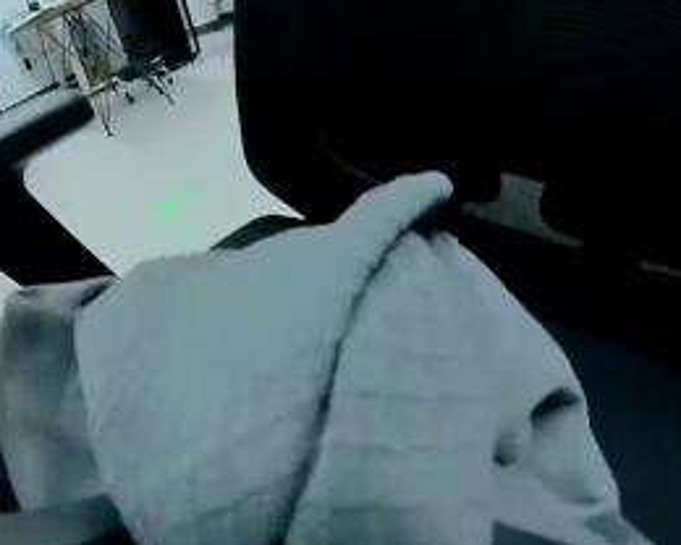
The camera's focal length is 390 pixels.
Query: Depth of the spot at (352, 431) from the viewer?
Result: about 6.8 centimeters
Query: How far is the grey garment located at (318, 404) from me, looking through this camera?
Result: about 7.0 centimeters
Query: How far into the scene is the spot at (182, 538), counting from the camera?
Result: about 6.2 centimeters
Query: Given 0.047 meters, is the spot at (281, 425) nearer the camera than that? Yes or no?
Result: no
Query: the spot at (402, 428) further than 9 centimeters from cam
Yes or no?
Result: no
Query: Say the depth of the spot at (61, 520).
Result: about 5.7 centimeters
